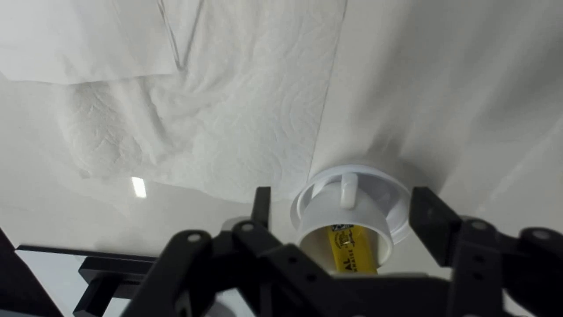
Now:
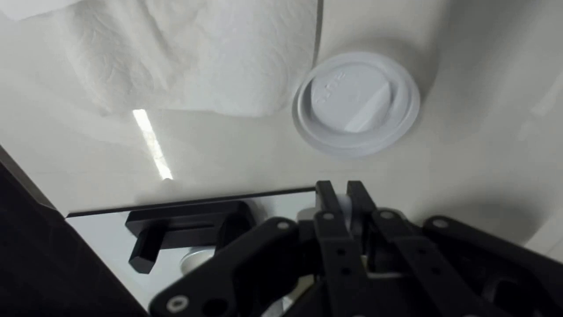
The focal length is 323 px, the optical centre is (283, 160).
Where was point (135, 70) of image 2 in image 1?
[125, 144]
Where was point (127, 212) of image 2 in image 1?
[84, 257]
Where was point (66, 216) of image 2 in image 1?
[16, 248]
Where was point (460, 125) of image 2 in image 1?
hidden
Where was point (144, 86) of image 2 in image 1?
[131, 157]
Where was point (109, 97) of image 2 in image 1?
[92, 162]
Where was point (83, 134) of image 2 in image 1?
[56, 184]
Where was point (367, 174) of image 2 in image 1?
hidden
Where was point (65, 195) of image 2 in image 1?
[21, 230]
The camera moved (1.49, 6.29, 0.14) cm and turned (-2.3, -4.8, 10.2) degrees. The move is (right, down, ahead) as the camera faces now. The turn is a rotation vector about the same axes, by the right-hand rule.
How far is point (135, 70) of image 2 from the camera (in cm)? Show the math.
Same point in image 1: (125, 144)
Lens distortion: small
Corrected for the turn = (125, 144) rotated by (2.3, 4.8, -10.2) degrees = (156, 157)
Shift in y = 157 - 70 = 87 px
Pixels from centre = 157 - 160 = -3 px
Depth = (focal length * move down - pixels from centre * move ahead) / shift = (323 * 6.29 - (-3) * 0.14) / 87 = (2031.67 - (-0.42)) / 87 = 2032.09 / 87 = 23.4 cm
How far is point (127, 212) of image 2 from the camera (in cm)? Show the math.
Same point in image 1: (84, 257)
Lens distortion: small
Corrected for the turn = (84, 257) rotated by (2.3, 4.8, -10.2) degrees = (139, 269)
Shift in y = 269 - 212 = 57 px
Pixels from centre = 269 - 160 = 109 px
Depth = (focal length * move down - pixels from centre * move ahead) / shift = (323 * 6.29 - 109 * 0.14) / 57 = (2031.67 - 15.26) / 57 = 2016.41 / 57 = 35.4 cm
